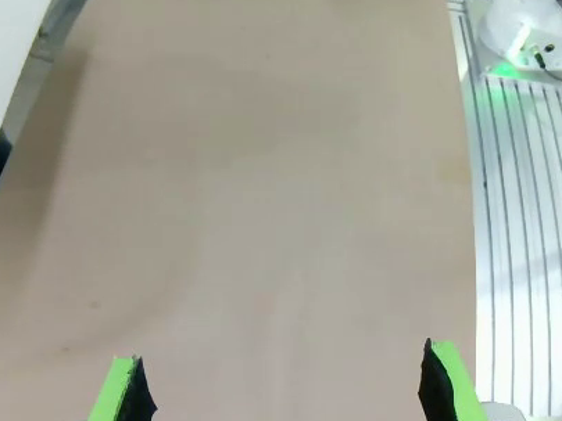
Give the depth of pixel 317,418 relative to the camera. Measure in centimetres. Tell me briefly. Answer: I'd say 46.1 cm.
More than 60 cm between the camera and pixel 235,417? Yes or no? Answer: no
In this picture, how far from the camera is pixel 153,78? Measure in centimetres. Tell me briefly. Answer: Depth: 67.6 cm.
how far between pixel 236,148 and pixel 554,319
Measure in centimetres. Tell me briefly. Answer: I get 50.7 cm.
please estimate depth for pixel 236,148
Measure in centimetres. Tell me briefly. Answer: Close to 61.4 cm.
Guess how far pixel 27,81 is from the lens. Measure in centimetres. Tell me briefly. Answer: 193.3 cm, roughly.
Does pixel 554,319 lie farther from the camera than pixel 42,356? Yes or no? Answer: yes
